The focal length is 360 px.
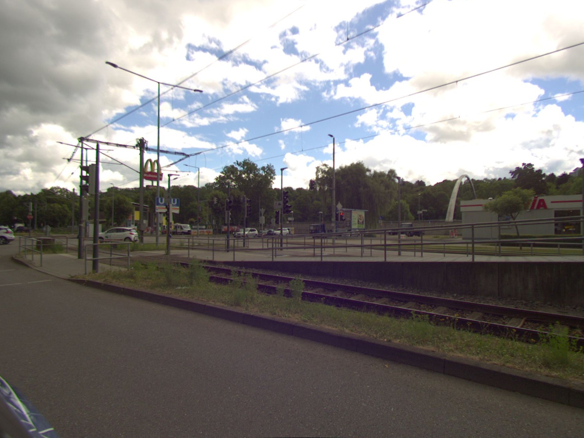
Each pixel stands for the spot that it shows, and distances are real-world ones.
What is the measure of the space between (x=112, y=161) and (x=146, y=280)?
19.8 m

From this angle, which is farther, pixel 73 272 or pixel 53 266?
pixel 53 266

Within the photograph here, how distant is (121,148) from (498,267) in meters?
26.0

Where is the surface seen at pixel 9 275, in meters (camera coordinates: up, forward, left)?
(-1.81, 12.35, 9.28)

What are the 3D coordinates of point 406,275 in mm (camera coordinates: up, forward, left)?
(-1478, 9650, -3062)

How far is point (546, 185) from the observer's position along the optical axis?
72299 millimetres

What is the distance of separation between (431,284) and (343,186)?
5746 cm

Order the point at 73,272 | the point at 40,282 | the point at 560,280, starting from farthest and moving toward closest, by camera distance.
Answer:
1. the point at 73,272
2. the point at 40,282
3. the point at 560,280

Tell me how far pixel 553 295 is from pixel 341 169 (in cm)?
6296

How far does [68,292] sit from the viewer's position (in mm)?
8897

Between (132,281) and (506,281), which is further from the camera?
(132,281)

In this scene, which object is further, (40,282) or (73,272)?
(73,272)

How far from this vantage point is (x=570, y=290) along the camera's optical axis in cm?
715

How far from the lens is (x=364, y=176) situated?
223 ft

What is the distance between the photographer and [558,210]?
109 feet

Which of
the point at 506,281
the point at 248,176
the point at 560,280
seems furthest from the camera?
the point at 248,176

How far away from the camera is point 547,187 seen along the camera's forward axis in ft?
244

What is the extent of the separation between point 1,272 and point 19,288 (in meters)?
5.31

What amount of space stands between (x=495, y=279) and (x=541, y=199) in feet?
107

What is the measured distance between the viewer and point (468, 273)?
8559 mm

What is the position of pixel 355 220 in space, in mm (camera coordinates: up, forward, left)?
(-158, 53985, -9509)

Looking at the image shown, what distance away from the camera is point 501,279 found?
806 centimetres

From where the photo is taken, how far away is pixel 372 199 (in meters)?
64.2
